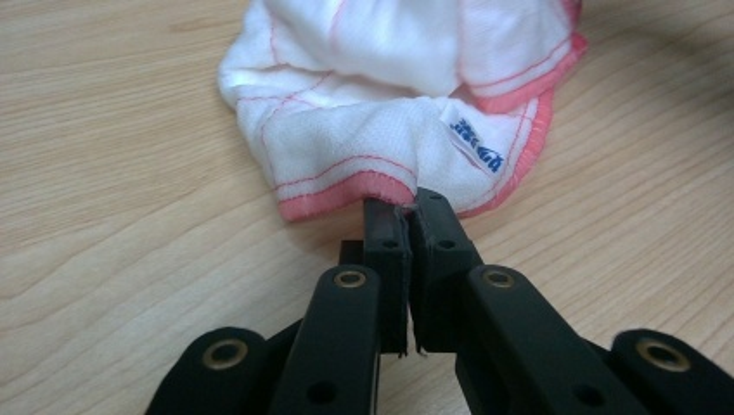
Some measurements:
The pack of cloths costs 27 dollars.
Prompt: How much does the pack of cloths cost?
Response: 27 dollars

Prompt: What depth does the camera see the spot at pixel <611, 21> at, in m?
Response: approximately 0.207 meters

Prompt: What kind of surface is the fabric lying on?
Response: A light wood-grain surface

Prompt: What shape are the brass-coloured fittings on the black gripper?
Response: Round, like rings

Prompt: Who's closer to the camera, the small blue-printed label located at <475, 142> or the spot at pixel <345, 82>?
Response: the small blue-printed label located at <475, 142>

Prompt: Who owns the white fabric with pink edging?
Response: Can't tell from the photo

